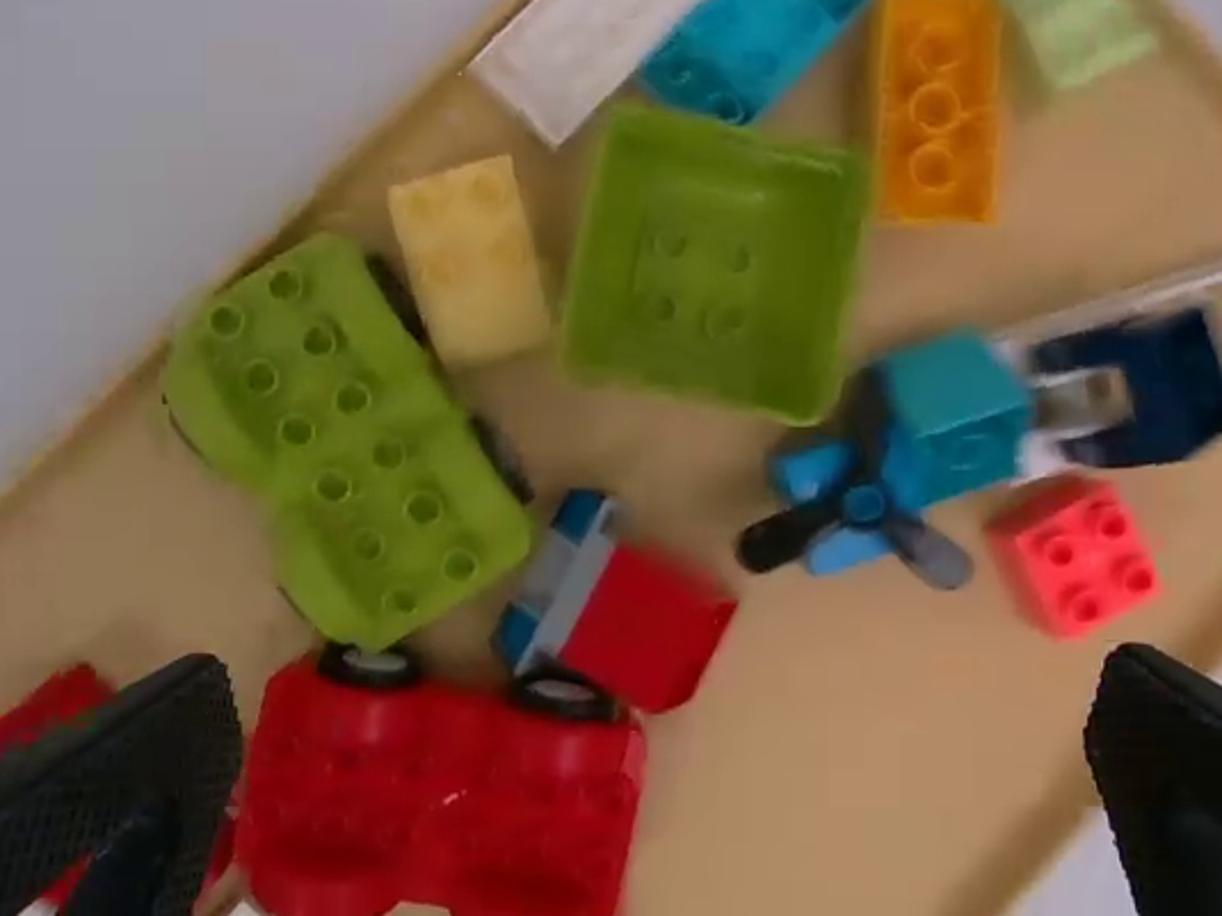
| the pale yellow block at pixel (x=471, y=259) length estimate (inches) | 2 |
| 3D dist the red vehicle at pixel (x=448, y=793) to the green open box block at pixel (x=713, y=254) (inches) | 6 |
